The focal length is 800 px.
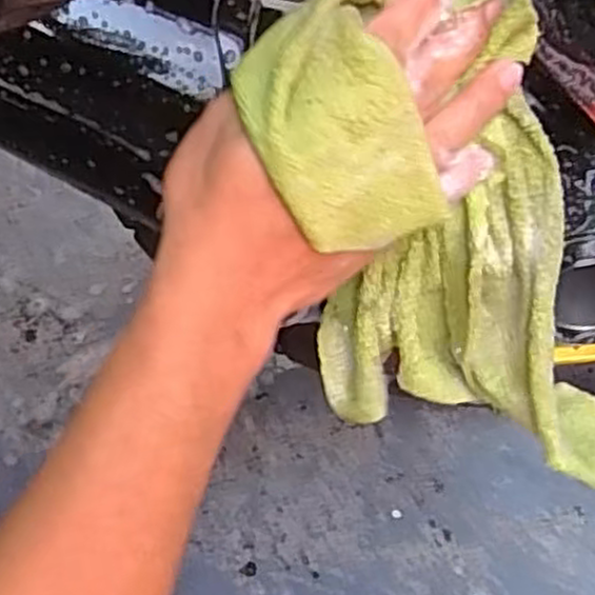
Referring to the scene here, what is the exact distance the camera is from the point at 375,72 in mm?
298

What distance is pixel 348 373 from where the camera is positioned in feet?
1.349

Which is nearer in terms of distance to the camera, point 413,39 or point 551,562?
point 413,39

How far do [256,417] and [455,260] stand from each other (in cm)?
39.5

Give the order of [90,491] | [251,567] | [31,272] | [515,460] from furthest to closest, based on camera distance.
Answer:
[31,272], [515,460], [251,567], [90,491]

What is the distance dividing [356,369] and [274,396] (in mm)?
359

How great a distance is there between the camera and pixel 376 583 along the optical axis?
2.115 feet

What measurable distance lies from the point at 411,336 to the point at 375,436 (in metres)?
0.355

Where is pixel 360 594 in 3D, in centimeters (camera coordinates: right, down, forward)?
(5.1, 23.9, 63.9)

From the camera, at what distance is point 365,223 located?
323mm

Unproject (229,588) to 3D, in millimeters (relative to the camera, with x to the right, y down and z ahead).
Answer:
(-55, 233, 640)

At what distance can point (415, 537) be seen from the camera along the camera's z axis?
67.3 cm

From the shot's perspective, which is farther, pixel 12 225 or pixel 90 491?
pixel 12 225

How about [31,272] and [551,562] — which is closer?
[551,562]

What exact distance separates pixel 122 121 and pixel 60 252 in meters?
0.522

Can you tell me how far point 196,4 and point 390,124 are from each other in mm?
115

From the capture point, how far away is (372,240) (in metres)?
0.330

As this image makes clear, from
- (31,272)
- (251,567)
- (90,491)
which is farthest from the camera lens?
(31,272)

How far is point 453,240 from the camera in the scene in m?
0.376

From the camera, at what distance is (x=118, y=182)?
0.387 meters

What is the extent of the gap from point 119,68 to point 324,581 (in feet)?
1.496

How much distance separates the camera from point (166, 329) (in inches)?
12.10

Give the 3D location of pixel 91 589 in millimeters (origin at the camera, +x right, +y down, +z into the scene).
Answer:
(-71, 101, 276)
